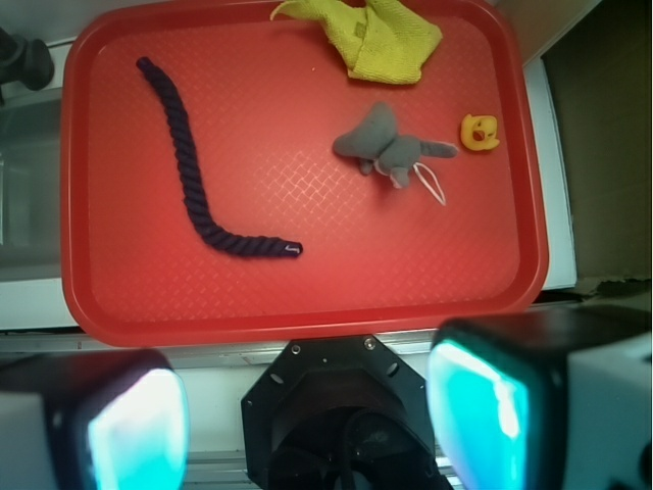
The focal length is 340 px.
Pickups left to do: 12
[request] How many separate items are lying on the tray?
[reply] Four items
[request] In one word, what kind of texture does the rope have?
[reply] Twisted
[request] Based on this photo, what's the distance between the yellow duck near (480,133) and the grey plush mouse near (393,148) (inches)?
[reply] Approximately 3.4 inches.
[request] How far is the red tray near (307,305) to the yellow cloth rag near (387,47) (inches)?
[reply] Approximately 9.2 inches.
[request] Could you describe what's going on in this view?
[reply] A red tray holds a dark twisted rope, a grey plush toy, a small yellow duck and a crumpled yellow-green cloth. Parts of a gripper with two glowing blue-green pads show along the bottom edge.
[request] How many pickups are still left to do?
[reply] There are 12 pickups left to do.
